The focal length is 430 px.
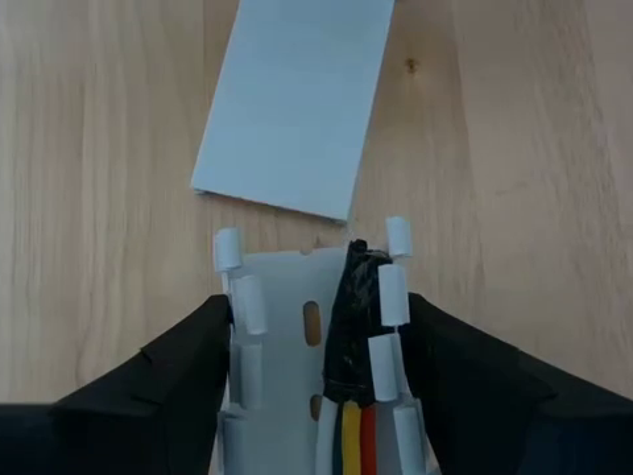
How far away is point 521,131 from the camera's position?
0.441ft

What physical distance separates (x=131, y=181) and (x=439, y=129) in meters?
0.097

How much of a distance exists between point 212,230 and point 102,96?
5.8 cm

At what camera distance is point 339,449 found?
0.320 ft

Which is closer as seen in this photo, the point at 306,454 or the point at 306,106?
the point at 306,454

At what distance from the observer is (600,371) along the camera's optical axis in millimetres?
126

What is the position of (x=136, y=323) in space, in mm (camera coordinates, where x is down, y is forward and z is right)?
(26, 125, -55)

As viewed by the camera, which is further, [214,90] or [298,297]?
[214,90]

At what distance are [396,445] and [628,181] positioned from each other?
0.344 feet

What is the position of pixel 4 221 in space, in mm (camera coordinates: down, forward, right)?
(-5, 128, -100)

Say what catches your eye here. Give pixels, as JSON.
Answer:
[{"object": "cables", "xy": [355, 429]}]

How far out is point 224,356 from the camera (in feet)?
0.299

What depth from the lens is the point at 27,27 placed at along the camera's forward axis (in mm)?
136

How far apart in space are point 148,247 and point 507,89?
0.397ft

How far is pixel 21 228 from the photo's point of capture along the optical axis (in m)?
0.128

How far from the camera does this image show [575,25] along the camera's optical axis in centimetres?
14.0

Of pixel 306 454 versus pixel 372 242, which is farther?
pixel 372 242

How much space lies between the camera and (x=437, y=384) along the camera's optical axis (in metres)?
0.088
